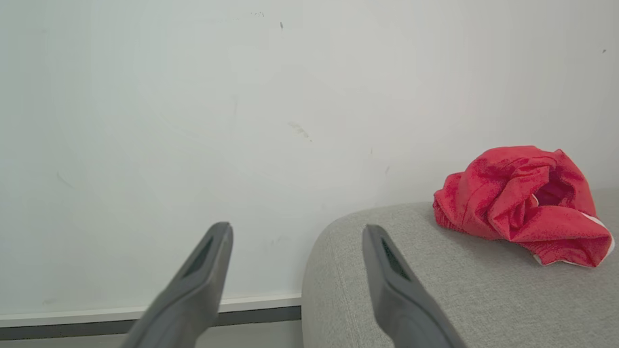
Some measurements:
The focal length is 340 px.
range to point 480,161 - 0.352 m
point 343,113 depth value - 0.578 m
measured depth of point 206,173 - 0.590 m
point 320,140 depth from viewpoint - 0.589 m
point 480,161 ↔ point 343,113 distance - 0.272 m
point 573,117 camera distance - 0.615 m
